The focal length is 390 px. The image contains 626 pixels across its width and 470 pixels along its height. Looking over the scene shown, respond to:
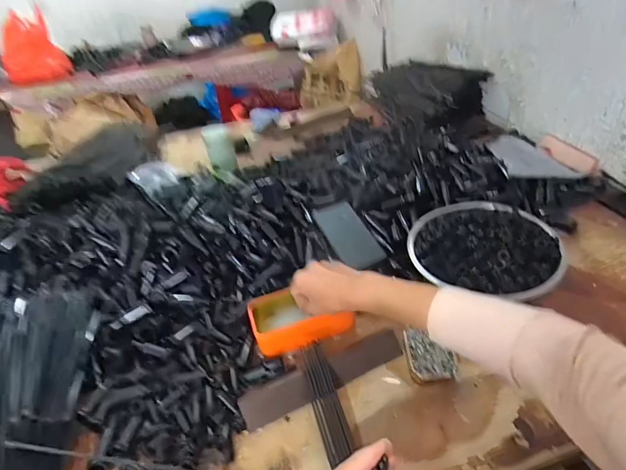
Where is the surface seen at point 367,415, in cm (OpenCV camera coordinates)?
(6.7, 21.9, 47.3)

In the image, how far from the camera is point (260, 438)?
0.470m

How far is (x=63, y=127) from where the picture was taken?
2136mm

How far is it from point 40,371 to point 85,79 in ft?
6.547

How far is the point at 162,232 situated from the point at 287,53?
1.604 metres

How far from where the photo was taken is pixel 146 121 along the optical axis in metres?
2.152

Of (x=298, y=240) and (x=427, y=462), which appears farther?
(x=298, y=240)

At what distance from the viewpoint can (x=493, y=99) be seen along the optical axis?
0.990 m

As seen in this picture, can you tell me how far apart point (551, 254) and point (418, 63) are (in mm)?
945

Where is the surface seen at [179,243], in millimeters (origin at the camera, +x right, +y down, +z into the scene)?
(-222, 14, 686)

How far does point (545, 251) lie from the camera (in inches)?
21.25

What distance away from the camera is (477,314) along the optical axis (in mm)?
379

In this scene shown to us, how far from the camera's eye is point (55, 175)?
0.926 metres

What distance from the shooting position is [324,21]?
1.915 m

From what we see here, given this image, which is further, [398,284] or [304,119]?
[304,119]

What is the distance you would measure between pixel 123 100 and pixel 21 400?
194.1cm

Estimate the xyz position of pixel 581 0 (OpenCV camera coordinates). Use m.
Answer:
(0.497, -0.433, 0.681)

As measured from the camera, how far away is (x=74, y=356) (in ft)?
1.858

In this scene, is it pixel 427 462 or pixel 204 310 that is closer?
pixel 427 462

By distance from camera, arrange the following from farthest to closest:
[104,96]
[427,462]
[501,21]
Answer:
1. [104,96]
2. [501,21]
3. [427,462]

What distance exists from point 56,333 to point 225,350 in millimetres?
237

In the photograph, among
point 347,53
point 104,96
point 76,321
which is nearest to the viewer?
point 76,321

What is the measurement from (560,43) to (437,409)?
75.2 centimetres
